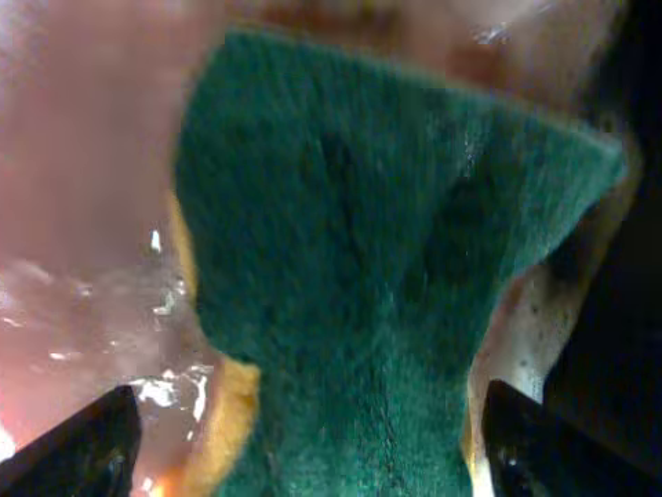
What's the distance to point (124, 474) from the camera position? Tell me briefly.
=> Around 87 mm.
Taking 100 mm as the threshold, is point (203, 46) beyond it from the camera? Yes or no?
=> no
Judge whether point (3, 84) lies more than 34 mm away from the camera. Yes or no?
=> yes
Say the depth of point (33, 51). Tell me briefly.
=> 75 mm, roughly.
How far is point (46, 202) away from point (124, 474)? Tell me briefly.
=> Approximately 56 mm.
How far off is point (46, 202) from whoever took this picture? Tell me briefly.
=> Close to 83 mm.
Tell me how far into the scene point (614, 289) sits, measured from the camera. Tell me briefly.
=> I'd say 86 mm.
